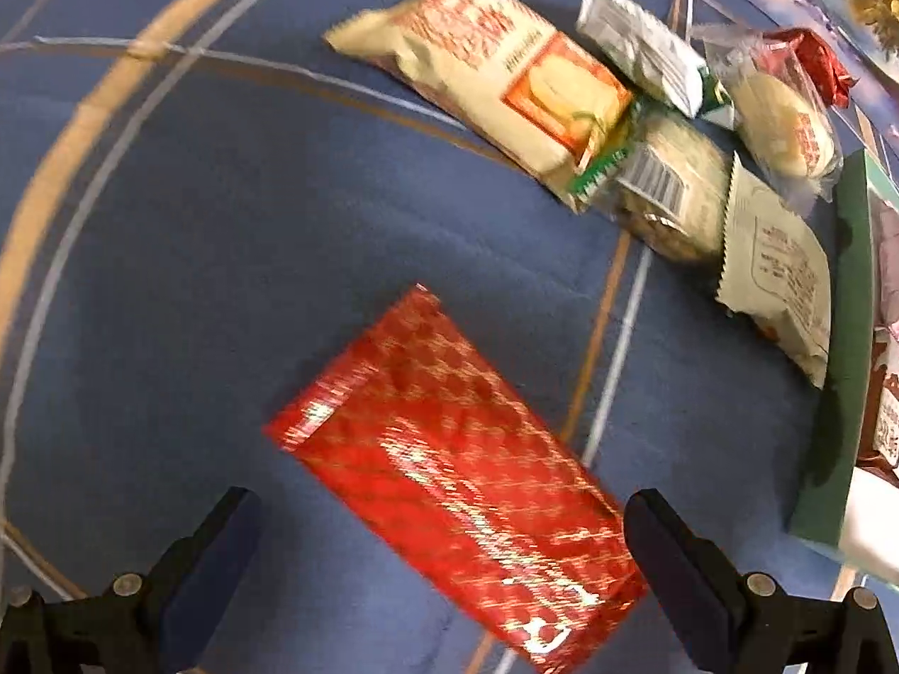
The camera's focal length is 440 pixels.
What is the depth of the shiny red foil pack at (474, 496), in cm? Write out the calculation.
Physical span ≈ 5.7 cm
Opposite edges: (406, 562), (546, 427)
Apparent span = √((546 − 406)² + (562 − 427)²) = 194 px
Distance = focal length × physical span / apparent span = 440 × 5.7 / 194 = 12.9 cm
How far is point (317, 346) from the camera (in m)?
0.122
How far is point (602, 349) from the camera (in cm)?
13.3
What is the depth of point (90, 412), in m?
0.110
